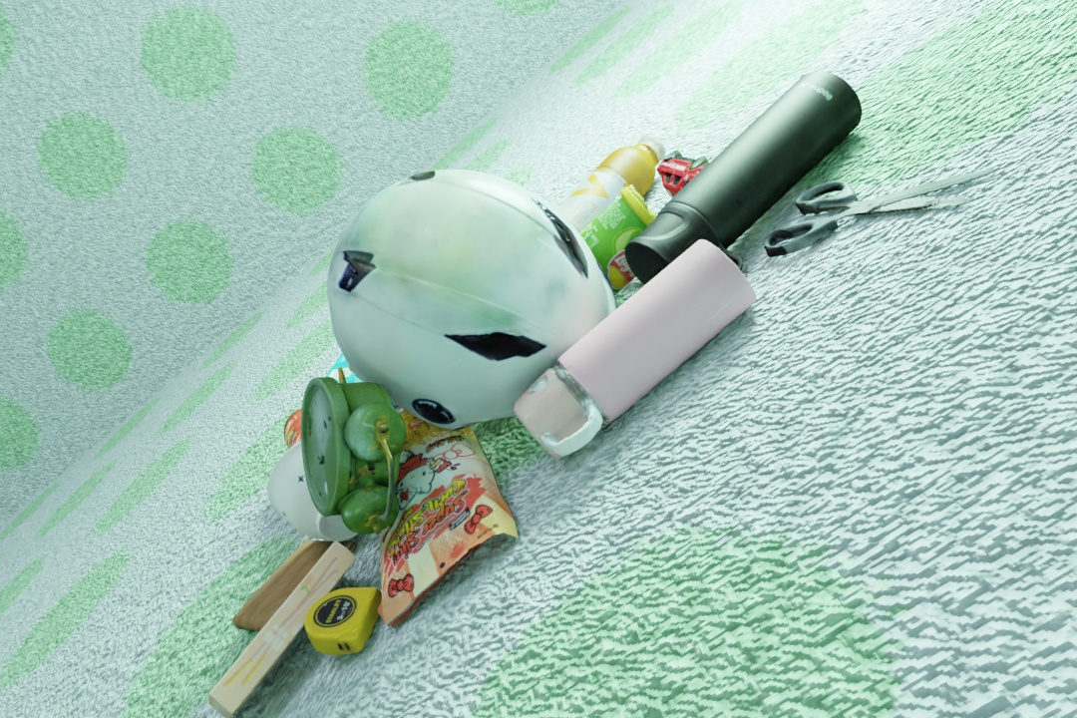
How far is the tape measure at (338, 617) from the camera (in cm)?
72.7
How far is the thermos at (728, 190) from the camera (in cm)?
79.6
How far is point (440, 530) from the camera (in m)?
0.738
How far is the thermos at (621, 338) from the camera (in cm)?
70.3
